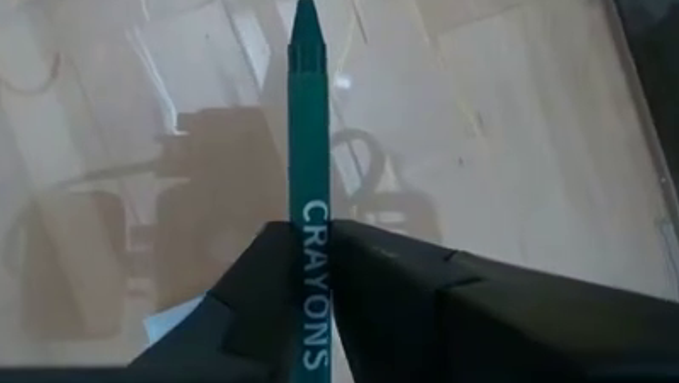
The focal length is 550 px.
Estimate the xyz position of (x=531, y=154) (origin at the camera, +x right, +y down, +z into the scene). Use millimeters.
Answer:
(48, -10, 149)

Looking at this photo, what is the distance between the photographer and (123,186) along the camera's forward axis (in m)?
0.128

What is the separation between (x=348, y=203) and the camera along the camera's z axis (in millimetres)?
140

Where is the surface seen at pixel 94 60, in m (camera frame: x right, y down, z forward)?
(-0.059, -0.032, 0.125)

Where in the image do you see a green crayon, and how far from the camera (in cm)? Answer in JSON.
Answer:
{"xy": [307, 210], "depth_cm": 10.1}

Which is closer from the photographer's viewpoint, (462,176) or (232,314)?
(232,314)

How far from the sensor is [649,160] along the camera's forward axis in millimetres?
156

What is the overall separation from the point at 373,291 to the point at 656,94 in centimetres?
11.3

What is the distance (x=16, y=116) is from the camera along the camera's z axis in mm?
122

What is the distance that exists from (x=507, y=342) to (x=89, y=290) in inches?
4.22

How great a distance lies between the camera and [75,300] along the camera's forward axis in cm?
12.7

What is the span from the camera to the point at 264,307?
7.1 cm

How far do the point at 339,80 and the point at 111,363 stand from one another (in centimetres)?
8.9

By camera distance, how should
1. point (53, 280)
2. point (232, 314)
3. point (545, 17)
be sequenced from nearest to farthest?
point (232, 314) < point (53, 280) < point (545, 17)

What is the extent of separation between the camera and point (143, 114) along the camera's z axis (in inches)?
5.06

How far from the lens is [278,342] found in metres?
0.065

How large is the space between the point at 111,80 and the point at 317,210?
6.4cm

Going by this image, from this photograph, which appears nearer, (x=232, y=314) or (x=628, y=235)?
(x=232, y=314)
